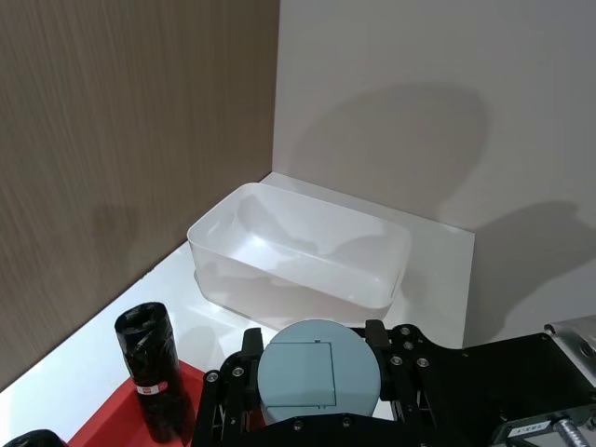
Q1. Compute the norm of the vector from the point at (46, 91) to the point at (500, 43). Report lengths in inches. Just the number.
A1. 26.2

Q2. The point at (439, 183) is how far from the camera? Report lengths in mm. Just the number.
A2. 770

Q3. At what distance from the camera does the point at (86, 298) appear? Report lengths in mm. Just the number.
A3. 511

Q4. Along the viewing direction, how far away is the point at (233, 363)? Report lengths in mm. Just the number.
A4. 165

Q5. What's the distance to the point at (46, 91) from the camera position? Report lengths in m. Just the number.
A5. 0.375

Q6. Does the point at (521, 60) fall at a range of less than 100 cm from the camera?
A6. Yes

